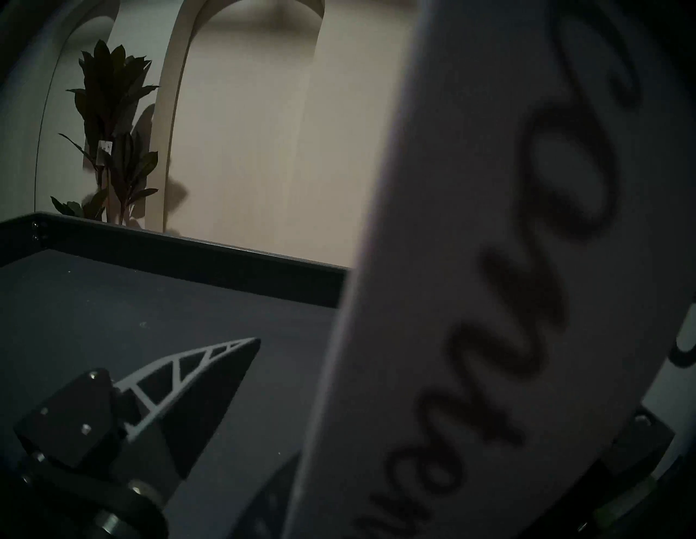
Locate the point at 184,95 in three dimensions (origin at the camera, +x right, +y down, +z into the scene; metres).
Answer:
(-0.934, -1.024, 1.347)

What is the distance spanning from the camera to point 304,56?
130.9 centimetres

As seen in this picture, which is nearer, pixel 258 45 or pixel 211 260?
pixel 211 260

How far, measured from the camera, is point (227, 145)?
56.72 inches

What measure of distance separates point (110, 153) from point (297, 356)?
5.243 ft

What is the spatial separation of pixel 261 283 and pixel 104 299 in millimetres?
172

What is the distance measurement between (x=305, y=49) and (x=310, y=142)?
584 mm

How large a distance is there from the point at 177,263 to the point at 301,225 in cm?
111.4

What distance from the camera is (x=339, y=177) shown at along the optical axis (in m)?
1.331

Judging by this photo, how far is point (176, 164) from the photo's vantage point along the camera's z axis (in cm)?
146.4

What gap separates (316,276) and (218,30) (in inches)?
71.39

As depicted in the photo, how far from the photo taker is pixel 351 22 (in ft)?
3.633

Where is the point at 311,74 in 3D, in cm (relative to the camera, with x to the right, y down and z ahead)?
(-16.1, -95.6, 118.4)

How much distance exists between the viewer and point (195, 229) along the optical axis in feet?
5.177

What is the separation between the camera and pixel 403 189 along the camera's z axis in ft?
0.221

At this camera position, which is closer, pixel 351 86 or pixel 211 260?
pixel 211 260

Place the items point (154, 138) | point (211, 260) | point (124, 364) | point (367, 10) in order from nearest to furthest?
point (124, 364) → point (211, 260) → point (367, 10) → point (154, 138)

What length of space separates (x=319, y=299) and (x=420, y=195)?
25.8cm

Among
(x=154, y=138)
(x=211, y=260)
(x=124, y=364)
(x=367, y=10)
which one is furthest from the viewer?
(x=154, y=138)

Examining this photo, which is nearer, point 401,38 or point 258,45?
point 401,38

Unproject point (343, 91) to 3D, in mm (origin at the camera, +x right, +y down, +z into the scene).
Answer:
(-4, -874, 1212)

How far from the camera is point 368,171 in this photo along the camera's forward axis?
132.6 centimetres

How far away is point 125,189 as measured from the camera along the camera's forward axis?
1215 millimetres
